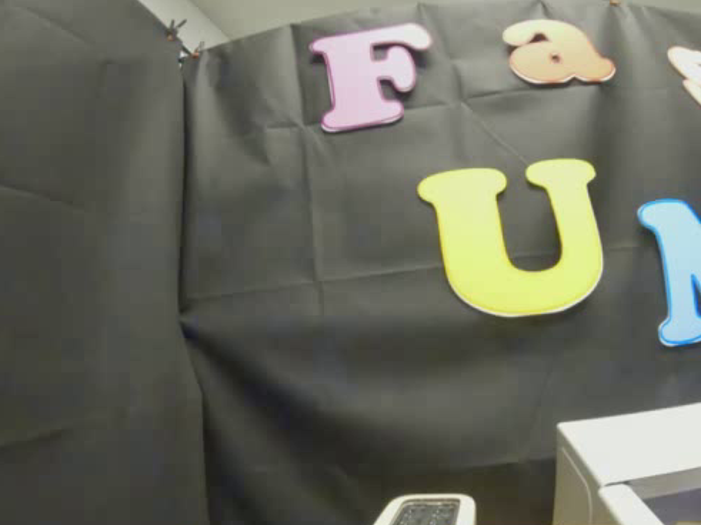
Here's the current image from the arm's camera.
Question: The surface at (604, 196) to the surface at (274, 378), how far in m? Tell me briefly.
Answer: Around 0.765 m, point to point.

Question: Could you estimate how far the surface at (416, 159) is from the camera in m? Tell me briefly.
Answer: Somewhere near 0.909 m.

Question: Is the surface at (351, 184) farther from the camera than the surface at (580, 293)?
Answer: Yes.

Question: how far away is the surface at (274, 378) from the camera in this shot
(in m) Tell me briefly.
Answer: 0.811 m, roughly.

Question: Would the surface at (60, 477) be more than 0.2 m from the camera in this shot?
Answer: Yes.

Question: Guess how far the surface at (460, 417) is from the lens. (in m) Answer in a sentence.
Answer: Its depth is about 0.741 m.

